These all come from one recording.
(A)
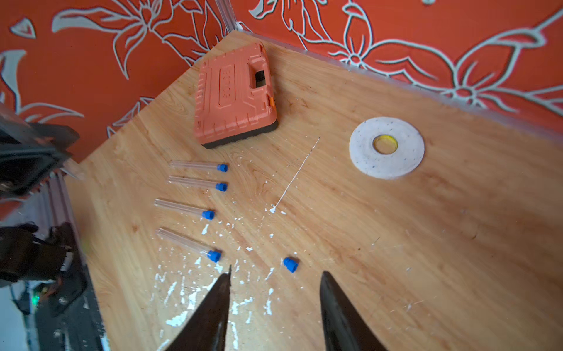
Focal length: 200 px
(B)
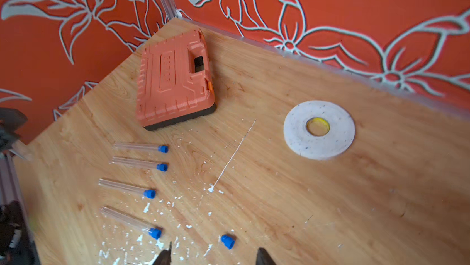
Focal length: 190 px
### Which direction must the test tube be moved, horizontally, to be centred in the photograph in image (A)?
Right

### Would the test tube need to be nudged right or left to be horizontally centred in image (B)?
Right

